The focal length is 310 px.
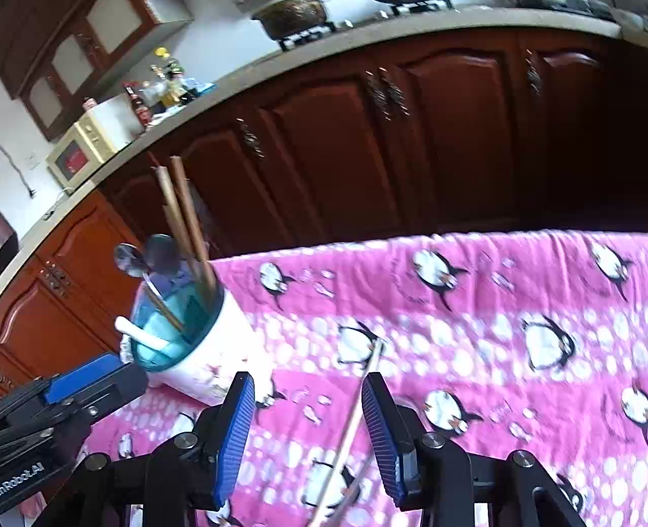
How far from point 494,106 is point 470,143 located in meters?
0.137

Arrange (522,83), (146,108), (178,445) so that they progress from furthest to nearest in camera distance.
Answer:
(146,108), (522,83), (178,445)

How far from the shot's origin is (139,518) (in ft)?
0.698

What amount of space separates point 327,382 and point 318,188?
2.561 ft

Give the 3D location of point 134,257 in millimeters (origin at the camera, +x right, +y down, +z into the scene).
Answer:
(-194, -12, 281)

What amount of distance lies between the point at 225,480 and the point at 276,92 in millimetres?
899

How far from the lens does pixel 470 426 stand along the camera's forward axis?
208mm

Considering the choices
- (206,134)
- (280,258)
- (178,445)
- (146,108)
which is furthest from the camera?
(146,108)

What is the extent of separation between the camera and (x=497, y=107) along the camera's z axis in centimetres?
67.8

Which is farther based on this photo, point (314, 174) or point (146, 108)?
point (146, 108)

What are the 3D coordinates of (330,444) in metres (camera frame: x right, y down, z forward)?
(0.008, 0.157, 0.241)

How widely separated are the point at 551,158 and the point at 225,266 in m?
0.934

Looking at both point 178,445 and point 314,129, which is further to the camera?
point 314,129

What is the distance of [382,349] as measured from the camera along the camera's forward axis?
0.970 ft

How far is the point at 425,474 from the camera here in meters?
0.062

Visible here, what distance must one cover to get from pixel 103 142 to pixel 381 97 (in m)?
1.242

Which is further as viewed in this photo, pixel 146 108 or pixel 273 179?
pixel 146 108

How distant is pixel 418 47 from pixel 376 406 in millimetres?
831

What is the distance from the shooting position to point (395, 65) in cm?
67.3

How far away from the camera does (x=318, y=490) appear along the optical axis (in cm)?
21.0

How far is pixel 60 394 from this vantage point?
0.128 m

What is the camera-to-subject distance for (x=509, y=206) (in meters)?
0.875

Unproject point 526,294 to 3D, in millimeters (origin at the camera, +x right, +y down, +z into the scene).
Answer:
(190, 22, 246)
